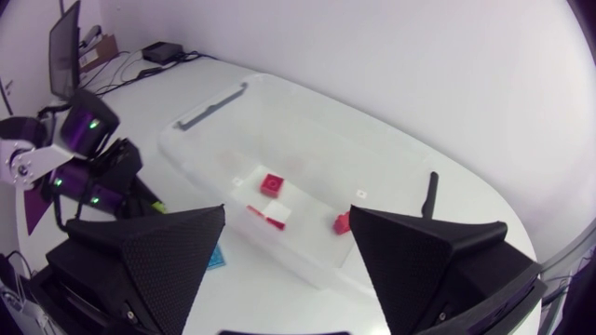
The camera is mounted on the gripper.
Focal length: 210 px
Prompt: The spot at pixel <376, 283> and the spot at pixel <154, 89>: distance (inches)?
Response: 30.3 in

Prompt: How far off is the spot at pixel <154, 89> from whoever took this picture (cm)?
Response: 58.9 cm

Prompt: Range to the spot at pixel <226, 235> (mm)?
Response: 308 mm

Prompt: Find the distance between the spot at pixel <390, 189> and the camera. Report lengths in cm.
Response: 26.5 cm

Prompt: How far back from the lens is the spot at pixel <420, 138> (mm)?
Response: 520 mm

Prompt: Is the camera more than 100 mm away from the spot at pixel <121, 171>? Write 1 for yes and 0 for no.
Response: 1

